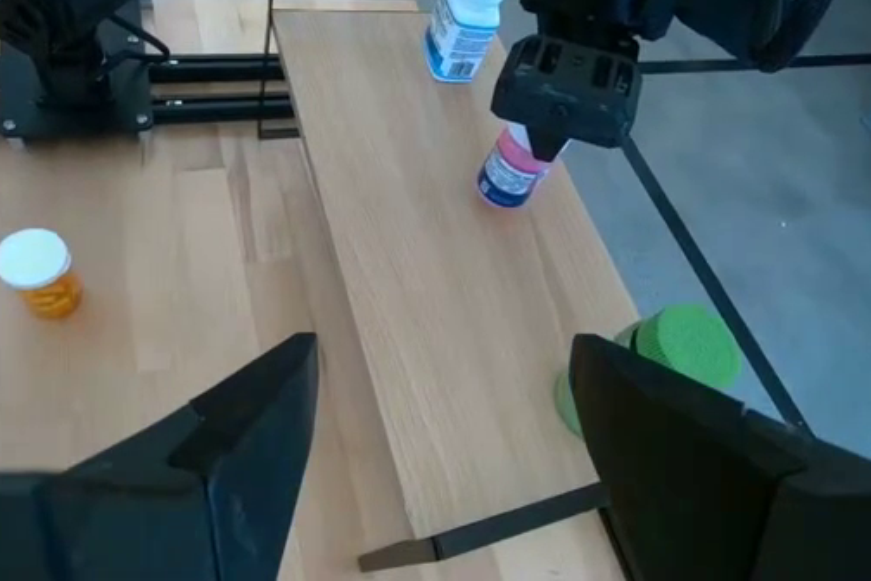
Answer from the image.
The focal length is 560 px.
- Does the green bottle located at (695, 343) fall inside the left half of the frame?
- no
- After mirroring the image left-to-right, would the white bottle located at (462, 21) sit to the left or right of the green bottle located at (695, 343)?
- right
- Moving straight from the camera at a steady speed, which of the white bottle located at (462, 21) or the green bottle located at (695, 343) would be reached sooner?
- the green bottle
